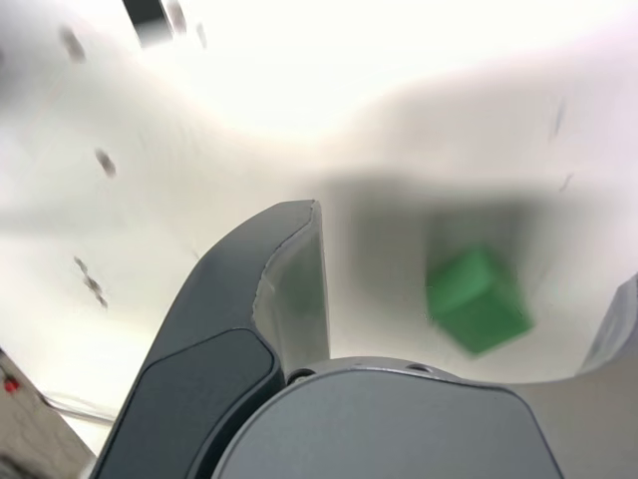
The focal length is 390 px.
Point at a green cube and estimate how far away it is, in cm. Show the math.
Position in the image: (475, 301)
Endpoints: (452, 259), (495, 345)
Size in the image = sqrt((495 - 452)**2 + (345 - 259)**2) = 96 px
Real size ~ 5.4 cm
Depth = focal length * real size / size in the image = 390 * 5.4 / 96 = 21.9 cm
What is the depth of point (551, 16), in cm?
16.1
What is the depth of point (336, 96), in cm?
19.4
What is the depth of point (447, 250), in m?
0.232
